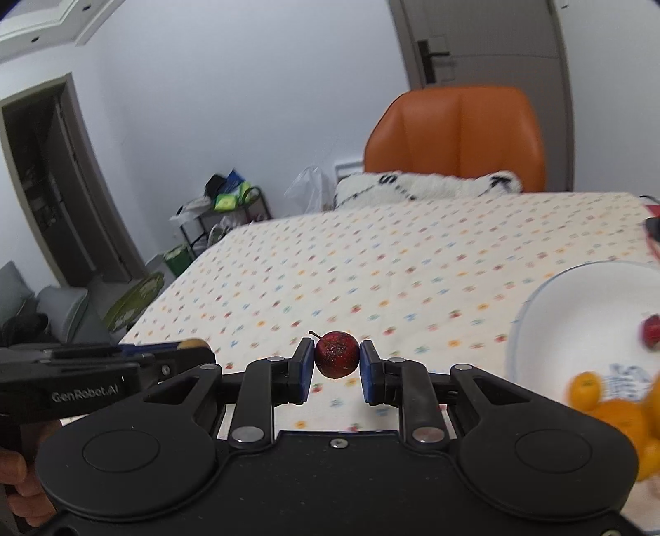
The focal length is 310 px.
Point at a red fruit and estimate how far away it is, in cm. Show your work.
Position in the image: (338, 350)
Endpoints: (334, 331), (335, 378)
Size in pixels = sqrt((335 - 334)**2 + (378 - 331)**2) = 47 px
Physical size ~ 2.1 cm
Distance = focal length * physical size / size in pixels = 310 * 2.1 / 47 = 13.9 cm
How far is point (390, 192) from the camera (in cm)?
68.6
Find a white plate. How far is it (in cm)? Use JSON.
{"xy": [581, 323], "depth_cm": 16.9}
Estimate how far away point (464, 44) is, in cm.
109.7
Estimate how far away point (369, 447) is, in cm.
5.4
